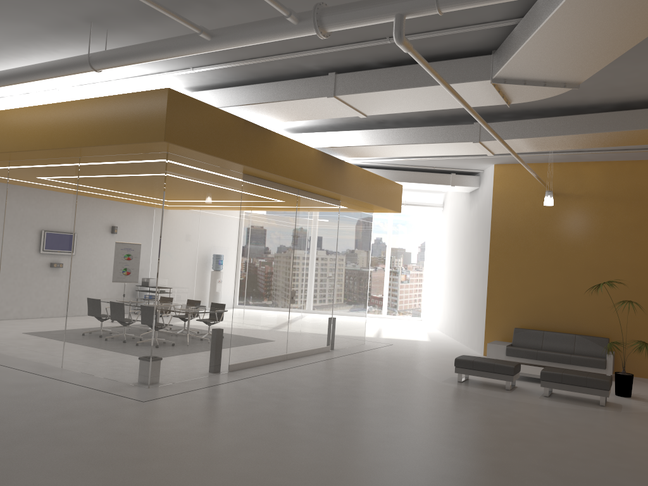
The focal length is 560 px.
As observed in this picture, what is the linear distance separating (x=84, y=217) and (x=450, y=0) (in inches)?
255

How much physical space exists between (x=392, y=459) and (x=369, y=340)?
900cm

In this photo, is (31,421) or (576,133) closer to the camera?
(31,421)

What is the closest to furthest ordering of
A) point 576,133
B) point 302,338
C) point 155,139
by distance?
point 155,139
point 576,133
point 302,338

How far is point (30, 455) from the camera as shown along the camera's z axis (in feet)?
16.3

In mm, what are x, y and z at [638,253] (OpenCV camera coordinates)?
(6525, 217, 11655)

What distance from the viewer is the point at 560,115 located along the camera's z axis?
29.4 feet

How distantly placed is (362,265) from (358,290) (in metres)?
0.62

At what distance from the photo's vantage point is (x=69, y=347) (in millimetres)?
8581

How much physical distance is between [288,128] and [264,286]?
3.26 meters

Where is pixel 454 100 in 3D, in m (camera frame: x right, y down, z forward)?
(1.70, -1.85, 7.28)

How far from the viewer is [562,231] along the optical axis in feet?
40.7

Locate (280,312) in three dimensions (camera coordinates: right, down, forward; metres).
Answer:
(-0.82, 1.30, 10.46)

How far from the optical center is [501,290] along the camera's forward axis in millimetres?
12970

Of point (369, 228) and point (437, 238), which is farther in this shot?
point (437, 238)

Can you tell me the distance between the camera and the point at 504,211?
1305cm

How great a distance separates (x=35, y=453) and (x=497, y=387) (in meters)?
7.07

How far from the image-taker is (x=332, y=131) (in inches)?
436

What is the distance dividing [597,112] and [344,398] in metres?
5.54

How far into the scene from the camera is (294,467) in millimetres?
5126

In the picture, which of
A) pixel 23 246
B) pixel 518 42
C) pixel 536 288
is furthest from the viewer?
pixel 536 288

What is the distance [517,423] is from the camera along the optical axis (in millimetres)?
7201

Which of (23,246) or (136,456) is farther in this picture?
(23,246)
